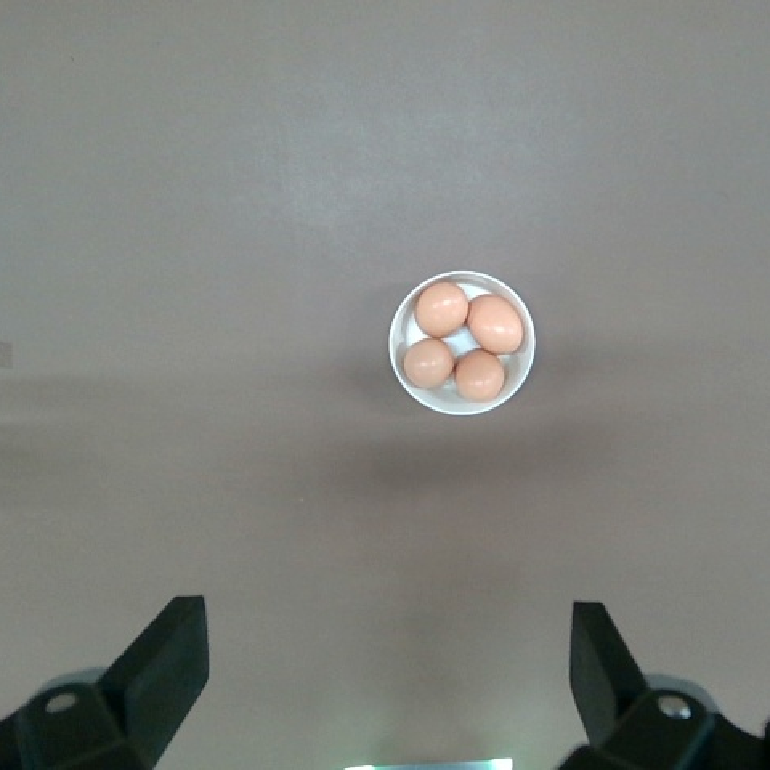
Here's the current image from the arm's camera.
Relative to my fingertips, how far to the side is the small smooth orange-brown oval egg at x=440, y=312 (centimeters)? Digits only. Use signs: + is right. 1.8
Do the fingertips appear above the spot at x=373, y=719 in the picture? yes
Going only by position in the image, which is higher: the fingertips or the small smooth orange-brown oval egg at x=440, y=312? the small smooth orange-brown oval egg at x=440, y=312
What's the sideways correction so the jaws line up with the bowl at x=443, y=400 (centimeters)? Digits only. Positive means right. 2.1
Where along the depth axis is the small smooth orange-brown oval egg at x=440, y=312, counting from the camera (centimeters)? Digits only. 50.0
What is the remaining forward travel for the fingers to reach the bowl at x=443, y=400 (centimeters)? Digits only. 36.3
